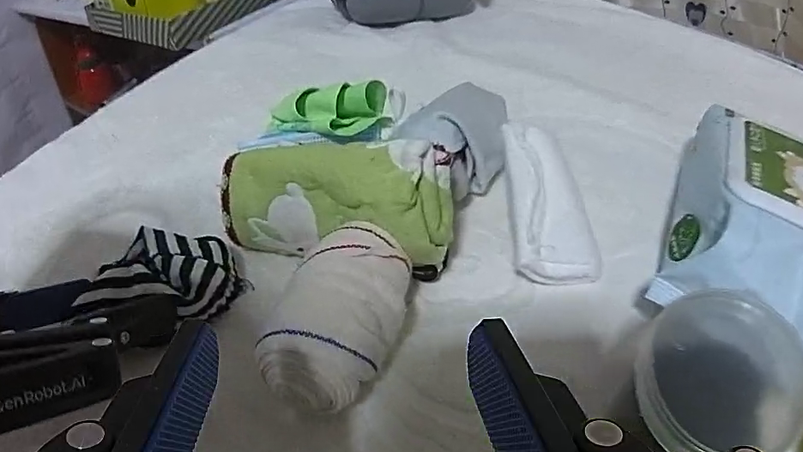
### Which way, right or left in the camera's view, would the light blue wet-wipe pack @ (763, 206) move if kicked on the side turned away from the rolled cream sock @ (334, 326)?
left

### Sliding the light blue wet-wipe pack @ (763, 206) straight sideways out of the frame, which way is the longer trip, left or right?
left

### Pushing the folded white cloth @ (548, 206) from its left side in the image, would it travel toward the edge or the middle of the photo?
the edge

